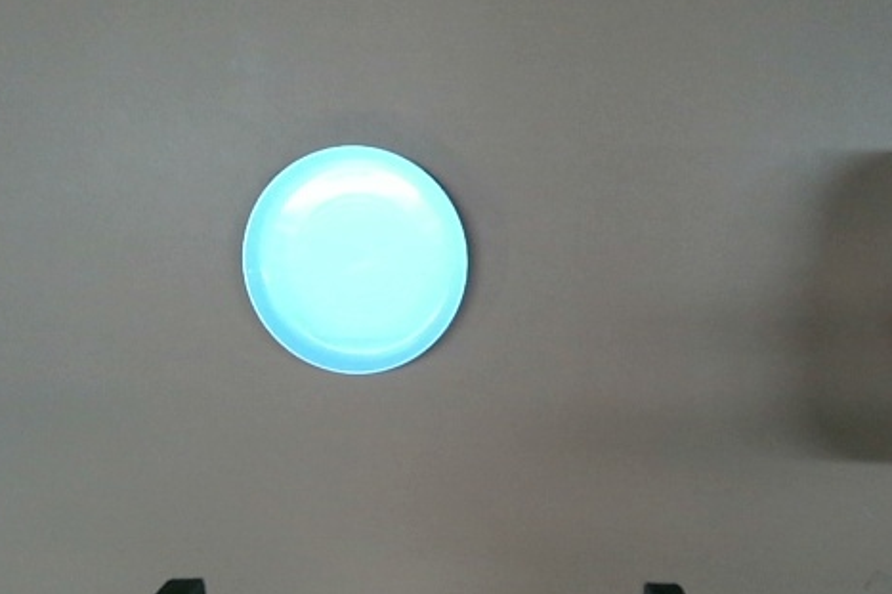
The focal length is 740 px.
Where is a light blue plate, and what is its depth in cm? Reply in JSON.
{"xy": [356, 251], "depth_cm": 61.2}
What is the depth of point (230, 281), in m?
0.628
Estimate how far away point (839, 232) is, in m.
0.597
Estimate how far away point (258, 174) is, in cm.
61.3
